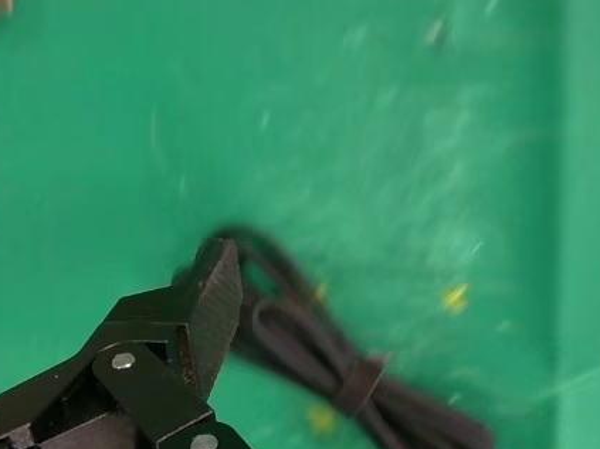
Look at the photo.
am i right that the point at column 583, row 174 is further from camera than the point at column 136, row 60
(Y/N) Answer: N
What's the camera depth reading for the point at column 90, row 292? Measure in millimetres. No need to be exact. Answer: ~320 millimeters
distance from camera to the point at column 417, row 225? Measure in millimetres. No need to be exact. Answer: ~277 millimeters
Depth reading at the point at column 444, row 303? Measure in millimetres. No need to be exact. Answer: ~277 millimeters
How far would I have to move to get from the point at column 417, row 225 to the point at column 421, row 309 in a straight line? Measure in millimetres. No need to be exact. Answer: ~39 millimeters
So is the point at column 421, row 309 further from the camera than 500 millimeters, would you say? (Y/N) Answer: N
